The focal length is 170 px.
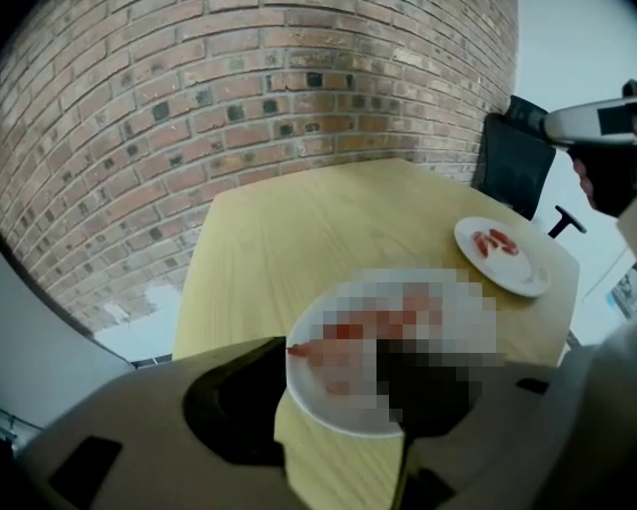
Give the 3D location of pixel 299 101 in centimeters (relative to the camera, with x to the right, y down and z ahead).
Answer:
(-5.5, -39.0, 35.1)

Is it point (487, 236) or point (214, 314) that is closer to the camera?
point (214, 314)

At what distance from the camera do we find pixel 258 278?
187 mm

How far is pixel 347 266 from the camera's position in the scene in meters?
0.18

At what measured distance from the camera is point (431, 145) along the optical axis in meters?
0.55

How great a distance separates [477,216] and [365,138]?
1.339 feet

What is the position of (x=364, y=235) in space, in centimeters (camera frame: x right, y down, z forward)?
(6.2, -2.7, 22.3)

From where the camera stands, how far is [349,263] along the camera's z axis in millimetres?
189

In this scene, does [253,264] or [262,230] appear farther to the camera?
[262,230]

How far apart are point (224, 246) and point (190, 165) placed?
1.017ft

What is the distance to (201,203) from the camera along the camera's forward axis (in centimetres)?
43.0

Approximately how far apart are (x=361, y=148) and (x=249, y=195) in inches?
14.79

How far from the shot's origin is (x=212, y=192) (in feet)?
1.40

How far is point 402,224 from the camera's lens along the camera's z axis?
0.23 metres

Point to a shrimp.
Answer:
(308, 350)

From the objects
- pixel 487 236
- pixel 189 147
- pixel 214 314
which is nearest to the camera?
pixel 214 314

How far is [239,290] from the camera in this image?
0.581 ft

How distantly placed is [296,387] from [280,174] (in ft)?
1.62
